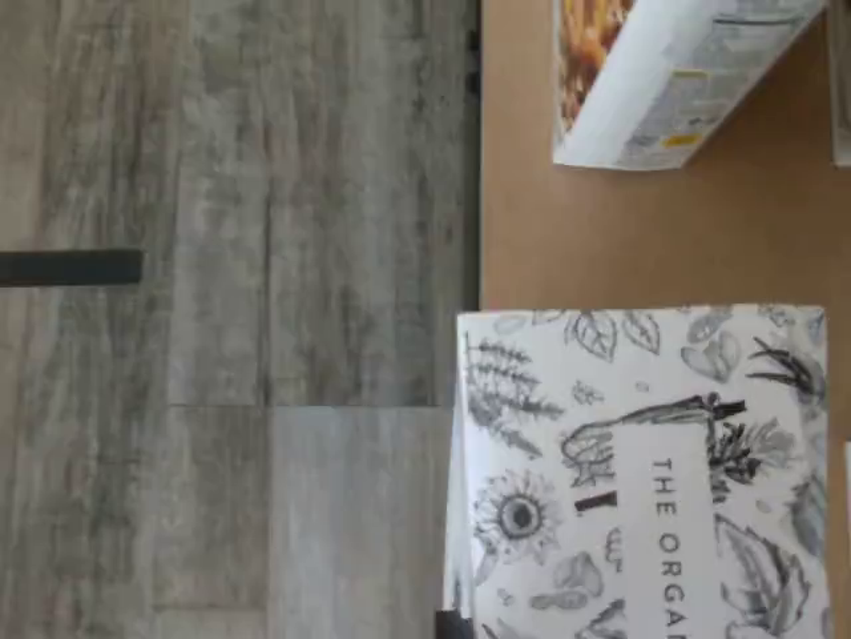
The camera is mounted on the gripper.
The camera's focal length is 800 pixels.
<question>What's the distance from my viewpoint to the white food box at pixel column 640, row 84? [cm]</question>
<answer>28.1</answer>
